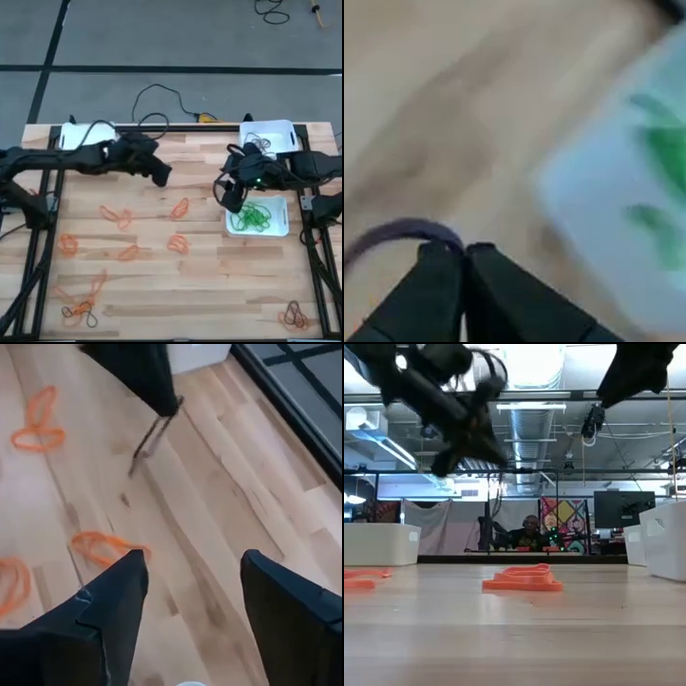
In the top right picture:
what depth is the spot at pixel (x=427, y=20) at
In this image, the depth of the spot at pixel (x=427, y=20) is roughly 0.363 metres.
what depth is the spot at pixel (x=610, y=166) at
In this image, the depth of the spot at pixel (x=610, y=166) is roughly 0.325 metres.
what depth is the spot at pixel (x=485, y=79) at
In this image, the depth of the spot at pixel (x=485, y=79) is roughly 0.377 metres.
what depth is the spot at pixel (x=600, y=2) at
In this image, the depth of the spot at pixel (x=600, y=2) is roughly 0.494 metres.
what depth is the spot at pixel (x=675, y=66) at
In this image, the depth of the spot at pixel (x=675, y=66) is roughly 0.463 metres.
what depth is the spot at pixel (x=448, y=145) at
In this image, the depth of the spot at pixel (x=448, y=145) is roughly 0.339 metres.
